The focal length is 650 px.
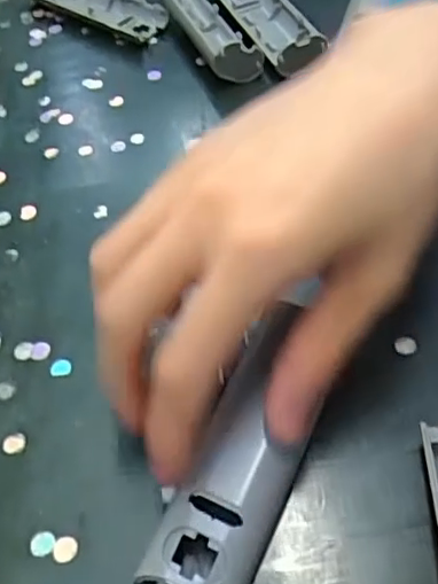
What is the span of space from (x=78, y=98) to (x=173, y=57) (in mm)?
61

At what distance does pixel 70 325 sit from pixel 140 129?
120 millimetres

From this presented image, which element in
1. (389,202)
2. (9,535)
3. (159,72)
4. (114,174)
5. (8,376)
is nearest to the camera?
(389,202)

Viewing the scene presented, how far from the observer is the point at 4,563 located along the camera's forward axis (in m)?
0.22

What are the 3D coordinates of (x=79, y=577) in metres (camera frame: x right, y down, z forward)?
(-0.045, 0.091, 0.215)

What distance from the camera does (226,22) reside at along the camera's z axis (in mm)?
377

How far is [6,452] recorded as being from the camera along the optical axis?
24.1 cm

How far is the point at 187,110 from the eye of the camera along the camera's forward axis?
339 mm

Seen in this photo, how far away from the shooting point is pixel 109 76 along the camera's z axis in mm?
365

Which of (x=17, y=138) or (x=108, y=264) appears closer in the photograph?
(x=108, y=264)

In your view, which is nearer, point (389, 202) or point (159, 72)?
point (389, 202)

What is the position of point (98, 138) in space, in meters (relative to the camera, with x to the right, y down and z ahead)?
(-0.064, -0.081, 0.335)

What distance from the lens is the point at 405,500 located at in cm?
22.0

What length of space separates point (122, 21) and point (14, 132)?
0.11 meters

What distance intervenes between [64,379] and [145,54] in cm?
21.7

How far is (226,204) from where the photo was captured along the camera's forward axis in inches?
7.27

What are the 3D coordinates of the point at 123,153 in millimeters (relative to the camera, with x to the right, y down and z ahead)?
(-50, -72, 329)

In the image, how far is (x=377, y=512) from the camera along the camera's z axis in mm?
218

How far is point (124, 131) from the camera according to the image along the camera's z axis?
1.091 feet

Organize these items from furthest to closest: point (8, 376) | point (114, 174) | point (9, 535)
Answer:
point (114, 174), point (8, 376), point (9, 535)

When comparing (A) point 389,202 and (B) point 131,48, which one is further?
(B) point 131,48

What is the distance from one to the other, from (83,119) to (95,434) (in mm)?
182

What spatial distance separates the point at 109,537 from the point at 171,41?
0.28m
